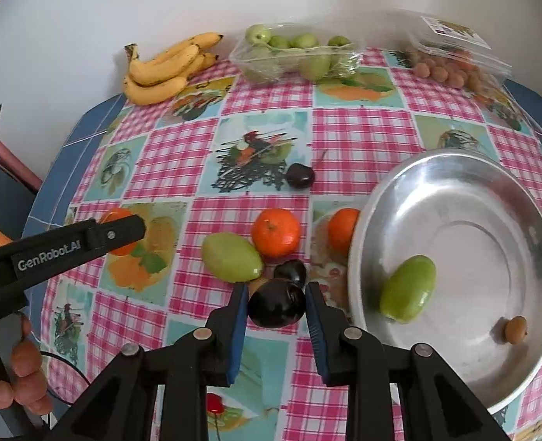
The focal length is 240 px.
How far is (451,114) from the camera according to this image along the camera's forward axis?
0.737 feet

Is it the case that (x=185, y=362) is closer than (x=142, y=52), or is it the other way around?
(x=185, y=362)

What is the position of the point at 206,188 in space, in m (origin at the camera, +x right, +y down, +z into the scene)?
(-0.072, -0.035, 0.257)

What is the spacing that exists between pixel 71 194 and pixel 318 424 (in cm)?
52.3

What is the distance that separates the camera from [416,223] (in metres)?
0.185

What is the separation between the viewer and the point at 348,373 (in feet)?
0.207

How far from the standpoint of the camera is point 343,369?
0.064m

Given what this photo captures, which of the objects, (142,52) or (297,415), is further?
(142,52)

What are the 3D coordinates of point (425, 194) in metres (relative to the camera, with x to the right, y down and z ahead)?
(0.145, -0.025, 0.189)

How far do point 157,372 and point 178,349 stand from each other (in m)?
0.013

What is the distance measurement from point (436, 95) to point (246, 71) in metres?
0.275

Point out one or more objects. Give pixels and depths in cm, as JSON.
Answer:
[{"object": "green fruit", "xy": [231, 256], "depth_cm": 18.0}, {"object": "metal bowl", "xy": [450, 163], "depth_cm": 17.2}, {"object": "dark plum", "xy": [276, 303], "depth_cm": 10.9}]

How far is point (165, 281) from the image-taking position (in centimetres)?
22.0

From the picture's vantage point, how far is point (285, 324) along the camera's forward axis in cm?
11.2

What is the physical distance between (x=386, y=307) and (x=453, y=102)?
30.2cm

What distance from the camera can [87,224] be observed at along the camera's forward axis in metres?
0.091

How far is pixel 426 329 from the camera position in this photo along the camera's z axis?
14.8 centimetres

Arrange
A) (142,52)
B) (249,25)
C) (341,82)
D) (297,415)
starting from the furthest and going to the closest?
1. (142,52)
2. (249,25)
3. (341,82)
4. (297,415)
